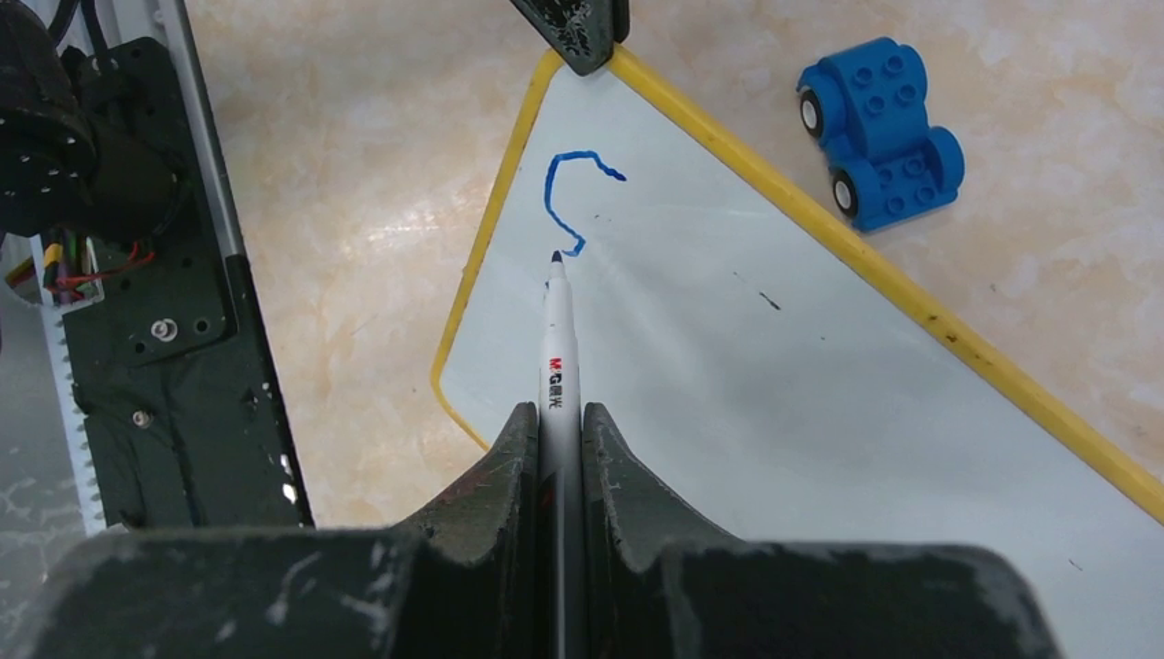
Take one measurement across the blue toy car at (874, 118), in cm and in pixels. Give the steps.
Actual size: about 9.1 cm
Edges: (846, 51), (915, 214)
Size in the image = sqrt((915 - 846)^2 + (214 - 51)^2) = 177 px
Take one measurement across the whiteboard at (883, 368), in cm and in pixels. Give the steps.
Actual size: about 19.5 cm
Edges: (484, 220), (1124, 457)
Size in the image = sqrt((1124 - 484)^2 + (457 - 220)^2) = 682 px
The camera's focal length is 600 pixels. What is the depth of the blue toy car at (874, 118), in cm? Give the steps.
Depth = focal length * actual size / size in the image = 600 * 9.1 / 177 = 30.8 cm
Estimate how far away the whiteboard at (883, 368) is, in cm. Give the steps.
Depth = focal length * actual size / size in the image = 600 * 19.5 / 682 = 17.2 cm
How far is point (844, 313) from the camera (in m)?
0.155
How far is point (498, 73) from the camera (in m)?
0.354
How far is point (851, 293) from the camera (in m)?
0.151
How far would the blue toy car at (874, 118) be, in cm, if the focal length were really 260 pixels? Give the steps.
Depth = focal length * actual size / size in the image = 260 * 9.1 / 177 = 13.4 cm
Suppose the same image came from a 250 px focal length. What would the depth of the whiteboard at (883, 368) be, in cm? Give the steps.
Depth = focal length * actual size / size in the image = 250 * 19.5 / 682 = 7.1 cm
